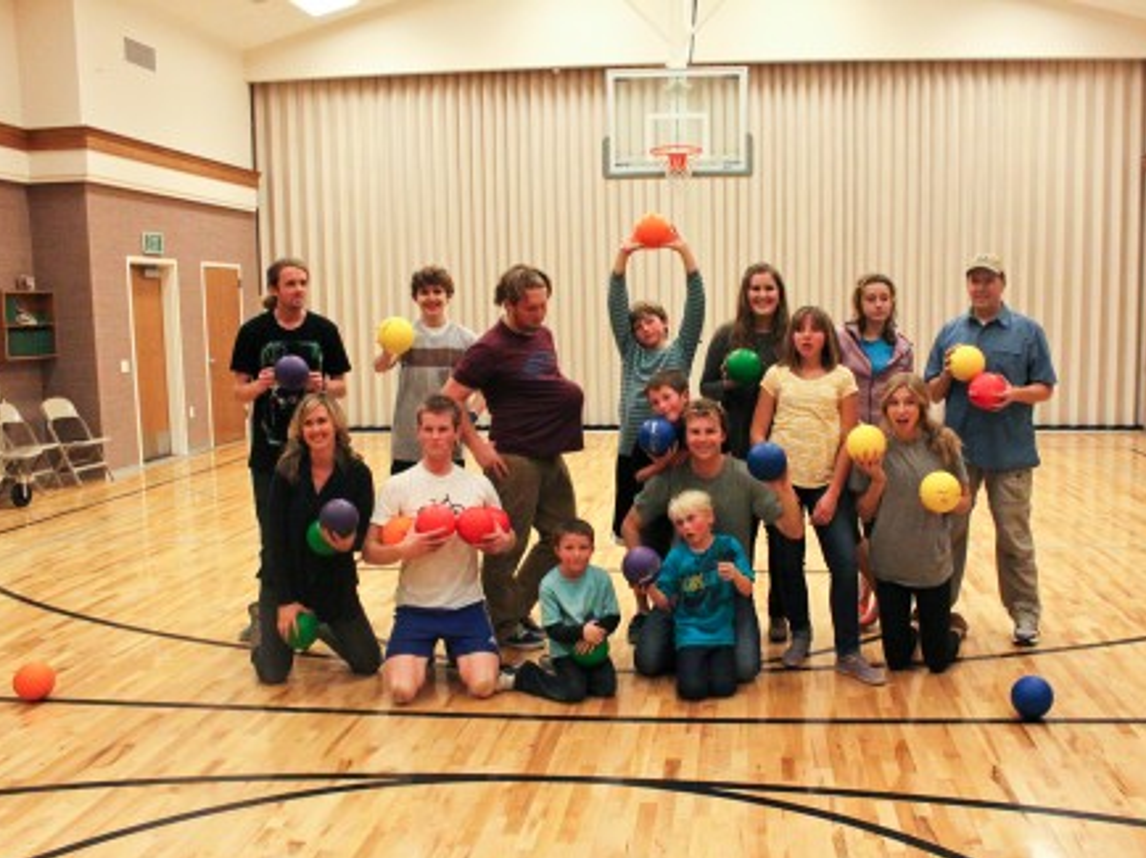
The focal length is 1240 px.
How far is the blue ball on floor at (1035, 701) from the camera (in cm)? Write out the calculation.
Opposite edges: (1032, 675), (1032, 722)
Physical size ≈ 18.0 cm
Size in pixels = 722 − 675 = 47 px
Distance from the camera = focal length × physical size ÷ size in pixels = 1240 × 18.0 ÷ 47 = 474.9 cm
